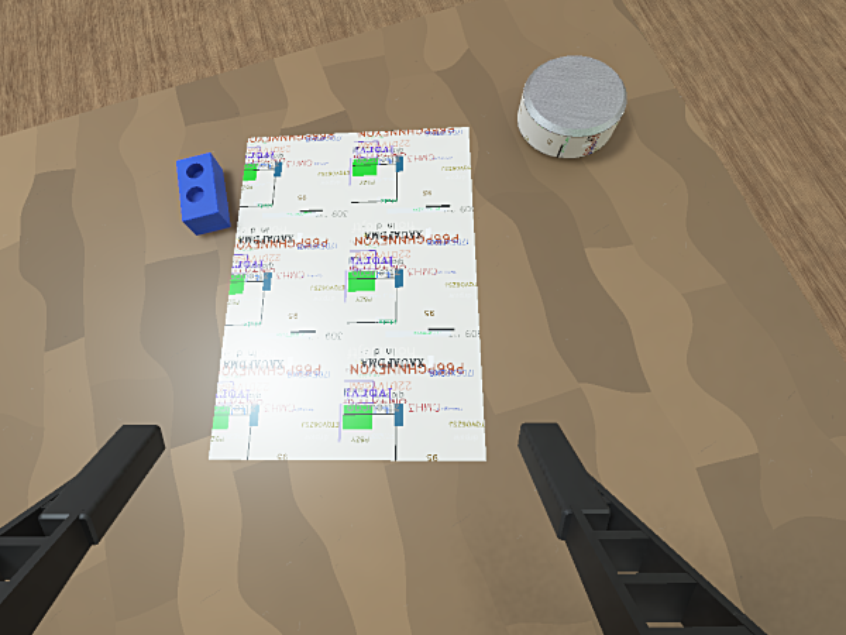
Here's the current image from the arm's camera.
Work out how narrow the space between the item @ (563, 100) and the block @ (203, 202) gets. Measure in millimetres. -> 274 mm.
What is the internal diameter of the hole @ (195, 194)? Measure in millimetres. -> 16 mm.
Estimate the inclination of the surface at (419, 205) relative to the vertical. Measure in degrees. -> 90 deg.
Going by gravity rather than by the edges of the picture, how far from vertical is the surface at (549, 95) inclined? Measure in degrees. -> 90 deg.
